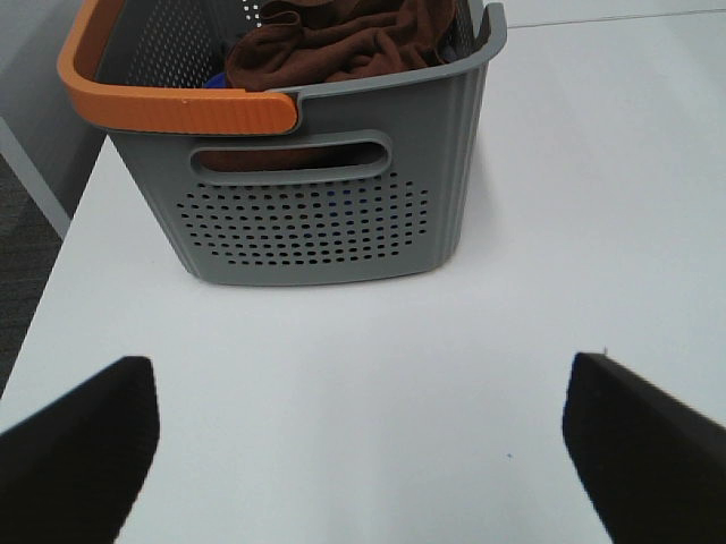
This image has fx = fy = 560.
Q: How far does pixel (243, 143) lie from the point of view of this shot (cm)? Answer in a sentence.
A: The estimated depth of pixel (243, 143) from the camera is 32.2 cm.
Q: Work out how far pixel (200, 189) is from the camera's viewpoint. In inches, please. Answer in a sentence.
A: Pixel (200, 189) lies at roughly 14.2 in from the camera.
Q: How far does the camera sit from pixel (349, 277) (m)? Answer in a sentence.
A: Pixel (349, 277) lies at roughly 0.438 m from the camera.
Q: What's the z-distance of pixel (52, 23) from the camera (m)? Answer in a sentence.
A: The camera sees pixel (52, 23) at a depth of 0.622 m.
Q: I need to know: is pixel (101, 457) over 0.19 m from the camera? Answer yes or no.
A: No.
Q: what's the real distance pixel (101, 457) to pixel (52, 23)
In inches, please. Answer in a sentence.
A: The distance of pixel (101, 457) from pixel (52, 23) is about 26.2 in.
